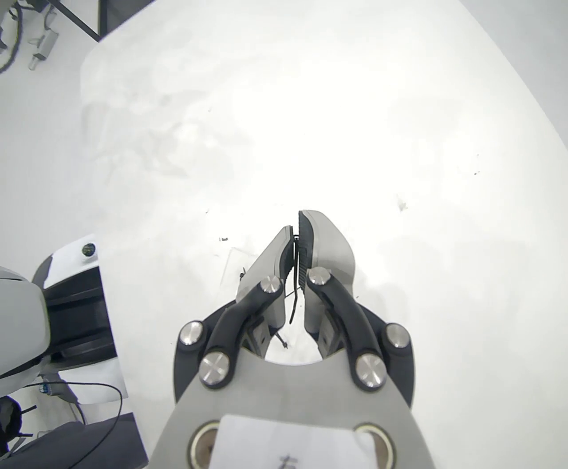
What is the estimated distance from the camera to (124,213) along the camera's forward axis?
0.296m

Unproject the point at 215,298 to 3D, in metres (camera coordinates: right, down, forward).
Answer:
(-0.095, 0.089, 0.251)

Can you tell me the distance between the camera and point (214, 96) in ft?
0.936

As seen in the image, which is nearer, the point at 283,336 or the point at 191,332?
the point at 191,332

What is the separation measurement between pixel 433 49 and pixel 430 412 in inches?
15.01

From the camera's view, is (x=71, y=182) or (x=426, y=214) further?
(x=71, y=182)

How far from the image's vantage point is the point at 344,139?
0.240m

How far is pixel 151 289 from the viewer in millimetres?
272

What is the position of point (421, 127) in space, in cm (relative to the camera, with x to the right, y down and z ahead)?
(13.4, -10.4, 22.3)

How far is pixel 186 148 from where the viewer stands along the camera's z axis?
0.934 ft

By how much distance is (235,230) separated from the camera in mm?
255

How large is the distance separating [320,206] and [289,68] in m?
0.186

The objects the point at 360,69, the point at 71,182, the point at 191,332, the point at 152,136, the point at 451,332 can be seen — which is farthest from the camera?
the point at 71,182

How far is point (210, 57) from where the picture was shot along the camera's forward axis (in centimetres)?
29.5

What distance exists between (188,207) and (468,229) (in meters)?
0.316

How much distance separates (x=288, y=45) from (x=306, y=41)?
25mm

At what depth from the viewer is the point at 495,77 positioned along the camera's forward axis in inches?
8.29
